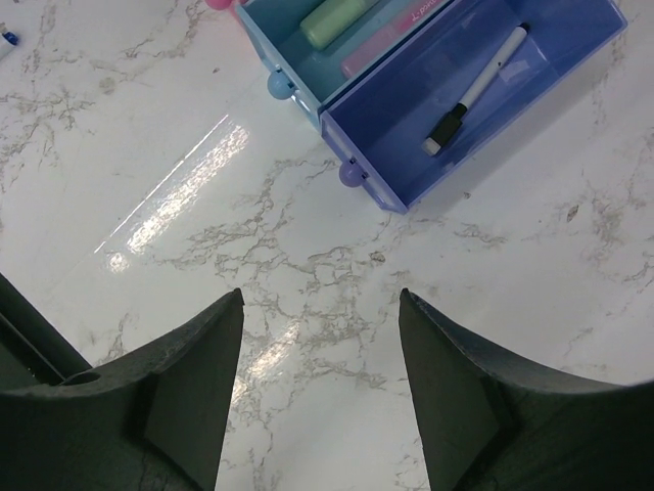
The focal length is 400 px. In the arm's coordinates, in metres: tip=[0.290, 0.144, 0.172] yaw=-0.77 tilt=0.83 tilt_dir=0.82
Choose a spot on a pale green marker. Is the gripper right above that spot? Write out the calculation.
Pale green marker: pixel (334, 15)
Where the gripper would land: (326, 266)
Error right in the image ≈ 0.007 m
Error up in the image ≈ 0.177 m
Image right, in the arm's axes = (cos(yaw), sin(yaw)) = (cos(-0.77), sin(-0.77)) = (0.718, -0.696)
Image up, in the arm's axes = (-sin(yaw), cos(yaw)) = (0.696, 0.718)
Move = error right × image right + error up × image up = 0.007 × (0.718, -0.696) + 0.177 × (0.696, 0.718) = (0.128, 0.122) m
Goal = tip + move = (0.290, 0.144) + (0.128, 0.122) = (0.418, 0.266) m
Length of the move = √(0.128² + 0.122²) = 0.177 m
Lined up (within 0.02 m)? 0.177 ≥ 0.02, so no
